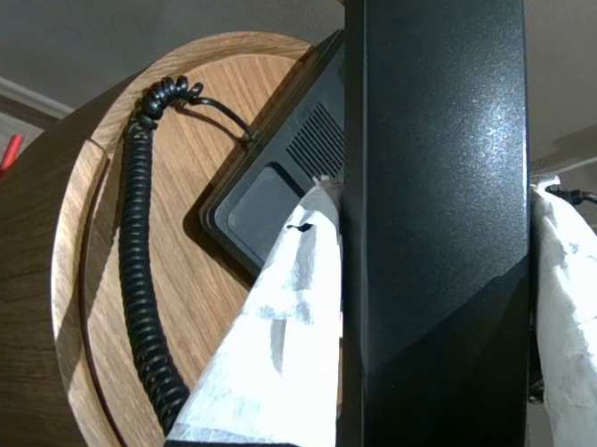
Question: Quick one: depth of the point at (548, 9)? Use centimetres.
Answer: 53.6

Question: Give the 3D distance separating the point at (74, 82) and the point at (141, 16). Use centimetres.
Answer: 18.4

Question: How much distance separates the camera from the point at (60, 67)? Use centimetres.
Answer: 71.8

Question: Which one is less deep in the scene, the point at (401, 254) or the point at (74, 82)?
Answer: point at (401, 254)

